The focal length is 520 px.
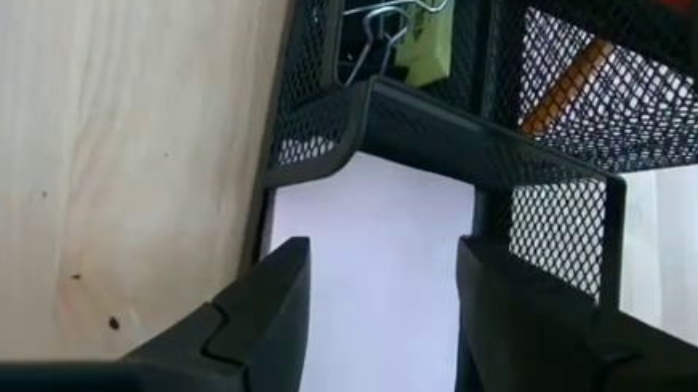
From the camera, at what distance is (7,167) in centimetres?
11.8

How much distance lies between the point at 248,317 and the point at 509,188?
0.142 m

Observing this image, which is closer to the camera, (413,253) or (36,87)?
(36,87)

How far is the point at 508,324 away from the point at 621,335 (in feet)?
0.064

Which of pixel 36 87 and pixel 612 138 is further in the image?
pixel 612 138

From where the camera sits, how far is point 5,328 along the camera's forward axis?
0.117 meters

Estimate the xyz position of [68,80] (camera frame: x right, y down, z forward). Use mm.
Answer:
(-71, -29, 126)

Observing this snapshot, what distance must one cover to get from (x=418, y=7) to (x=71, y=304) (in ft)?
0.441

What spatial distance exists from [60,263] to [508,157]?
126 mm

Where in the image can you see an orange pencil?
[586, 61]

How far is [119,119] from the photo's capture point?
13.2cm

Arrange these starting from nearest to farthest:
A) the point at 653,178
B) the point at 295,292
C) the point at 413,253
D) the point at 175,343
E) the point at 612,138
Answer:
the point at 175,343
the point at 295,292
the point at 612,138
the point at 413,253
the point at 653,178

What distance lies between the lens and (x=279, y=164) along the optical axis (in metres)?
0.146

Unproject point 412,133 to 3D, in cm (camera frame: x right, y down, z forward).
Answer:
(1.8, -1.8, 14.6)

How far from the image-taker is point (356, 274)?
16.9cm

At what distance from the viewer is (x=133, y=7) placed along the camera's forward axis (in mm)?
136

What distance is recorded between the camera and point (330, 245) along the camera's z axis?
0.164 meters

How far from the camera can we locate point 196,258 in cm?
14.2
